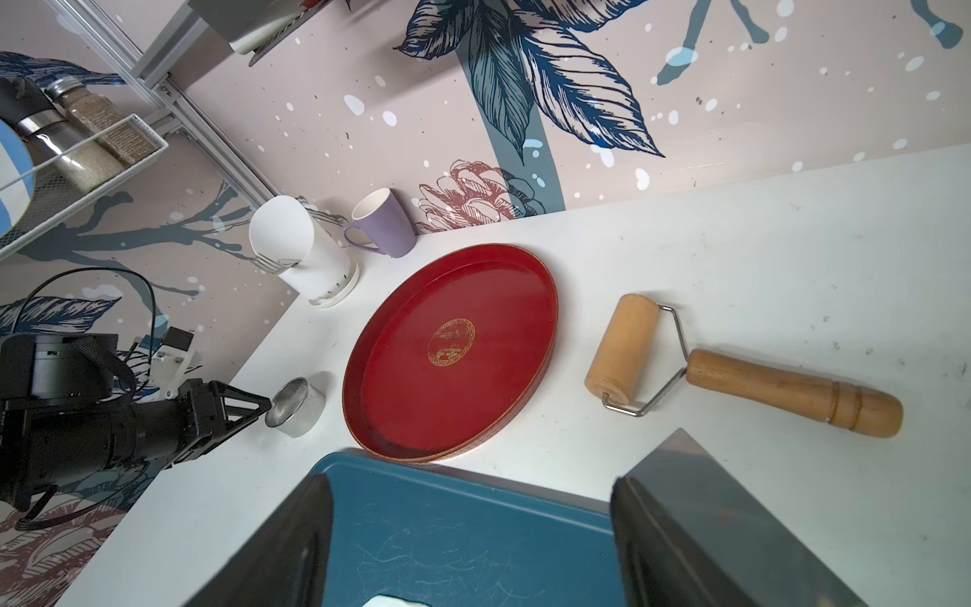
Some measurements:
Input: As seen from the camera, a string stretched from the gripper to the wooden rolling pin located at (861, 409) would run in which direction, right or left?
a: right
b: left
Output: a
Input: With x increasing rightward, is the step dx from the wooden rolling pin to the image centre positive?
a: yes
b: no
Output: b
